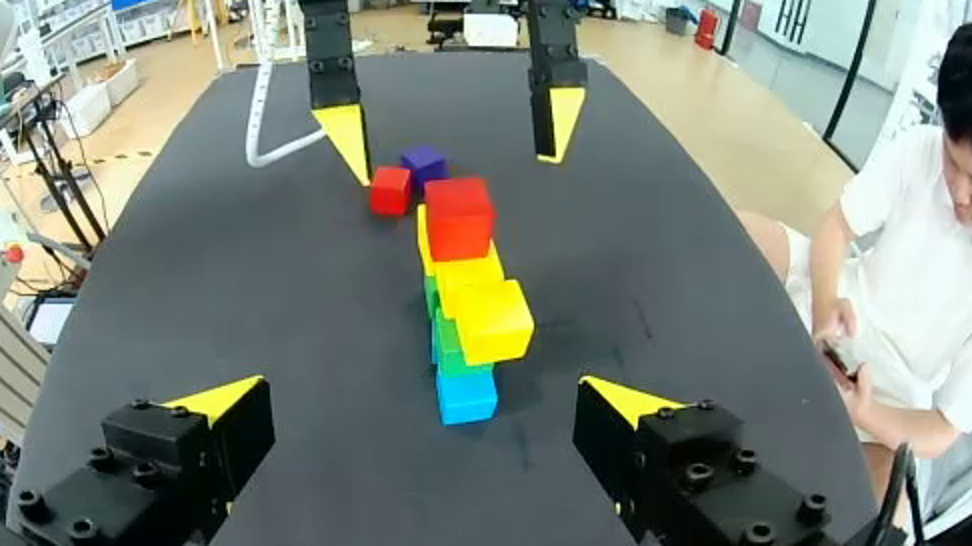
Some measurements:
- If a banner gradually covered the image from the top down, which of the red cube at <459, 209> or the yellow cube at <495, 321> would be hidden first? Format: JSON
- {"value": "the red cube"}
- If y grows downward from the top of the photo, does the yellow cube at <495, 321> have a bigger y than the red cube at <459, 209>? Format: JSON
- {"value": "yes"}
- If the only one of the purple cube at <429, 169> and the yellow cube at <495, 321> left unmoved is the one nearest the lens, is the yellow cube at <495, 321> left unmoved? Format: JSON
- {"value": "yes"}
